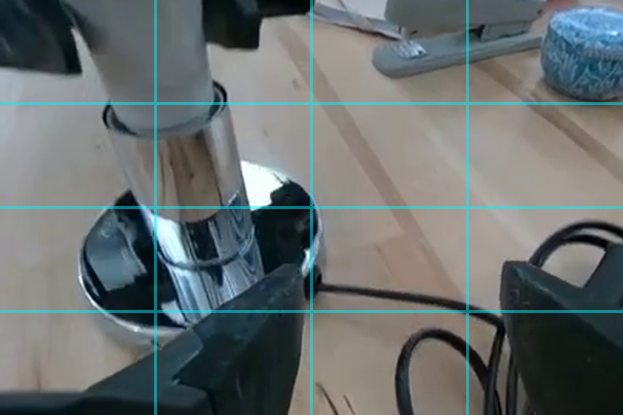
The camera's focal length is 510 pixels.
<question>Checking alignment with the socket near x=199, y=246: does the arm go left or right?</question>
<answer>left</answer>
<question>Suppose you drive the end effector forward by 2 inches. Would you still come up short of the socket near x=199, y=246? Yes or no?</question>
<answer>yes</answer>
